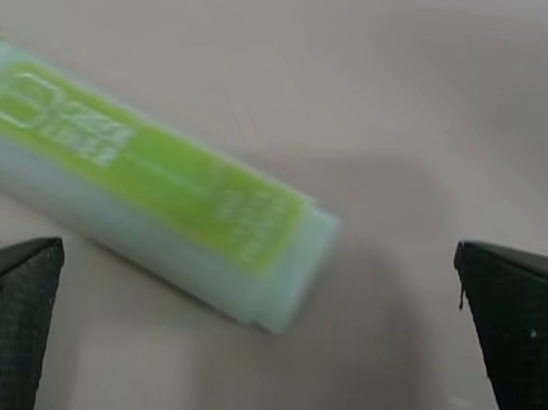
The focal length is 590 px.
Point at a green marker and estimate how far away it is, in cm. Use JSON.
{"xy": [180, 207], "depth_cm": 10.3}
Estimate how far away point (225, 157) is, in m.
0.108
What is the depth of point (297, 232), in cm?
10.2
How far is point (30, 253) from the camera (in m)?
0.087
